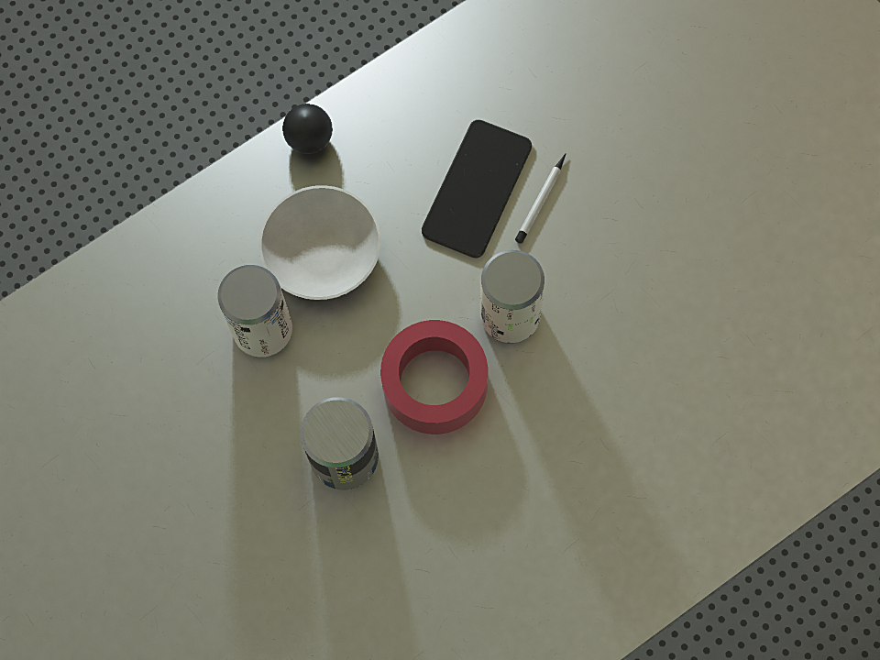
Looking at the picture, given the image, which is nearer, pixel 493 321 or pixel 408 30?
pixel 493 321

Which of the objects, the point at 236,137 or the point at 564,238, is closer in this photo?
the point at 564,238

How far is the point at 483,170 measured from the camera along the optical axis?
189.0 cm

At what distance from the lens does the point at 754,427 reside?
1799 mm

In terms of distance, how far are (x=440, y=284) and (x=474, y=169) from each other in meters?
0.141

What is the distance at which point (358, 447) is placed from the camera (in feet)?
5.535

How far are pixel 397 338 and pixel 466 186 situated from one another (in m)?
0.211

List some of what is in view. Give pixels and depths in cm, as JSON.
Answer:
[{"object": "phone", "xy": [477, 188], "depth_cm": 188.3}, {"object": "can", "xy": [340, 443], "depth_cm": 168.9}]

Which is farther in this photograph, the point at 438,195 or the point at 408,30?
the point at 408,30

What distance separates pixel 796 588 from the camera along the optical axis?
2630 mm

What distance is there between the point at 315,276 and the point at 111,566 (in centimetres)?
38.5

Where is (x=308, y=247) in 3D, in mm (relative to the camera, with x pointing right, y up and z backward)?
(-147, 92, -1869)

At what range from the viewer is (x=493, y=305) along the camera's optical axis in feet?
5.675

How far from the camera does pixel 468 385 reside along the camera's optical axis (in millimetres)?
1770

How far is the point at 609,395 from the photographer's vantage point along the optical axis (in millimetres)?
1813

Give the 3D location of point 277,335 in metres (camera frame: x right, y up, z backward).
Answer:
(-0.174, -0.006, -1.786)

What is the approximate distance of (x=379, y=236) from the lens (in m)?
1.834

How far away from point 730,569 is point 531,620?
0.216 metres
